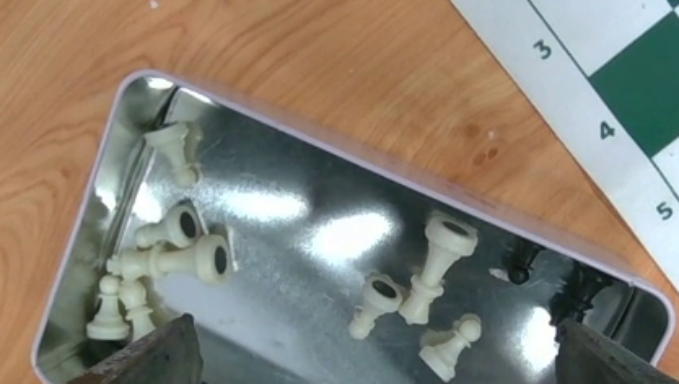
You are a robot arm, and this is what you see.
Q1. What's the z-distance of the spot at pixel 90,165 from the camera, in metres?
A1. Roughly 0.284 metres from the viewpoint.

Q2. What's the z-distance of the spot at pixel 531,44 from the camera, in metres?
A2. Roughly 0.253 metres from the viewpoint.

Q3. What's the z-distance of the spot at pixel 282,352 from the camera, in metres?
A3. Roughly 0.280 metres from the viewpoint.

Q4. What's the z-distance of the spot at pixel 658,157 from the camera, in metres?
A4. Roughly 0.250 metres from the viewpoint.

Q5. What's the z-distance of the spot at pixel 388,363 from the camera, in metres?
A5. Roughly 0.274 metres from the viewpoint.

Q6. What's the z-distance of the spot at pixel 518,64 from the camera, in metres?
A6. Roughly 0.255 metres from the viewpoint.

